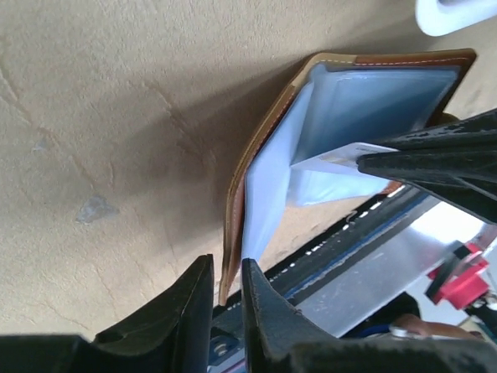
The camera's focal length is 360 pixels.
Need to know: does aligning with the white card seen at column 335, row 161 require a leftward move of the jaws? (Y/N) N
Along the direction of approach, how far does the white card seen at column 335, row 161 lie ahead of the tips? 5.4 cm
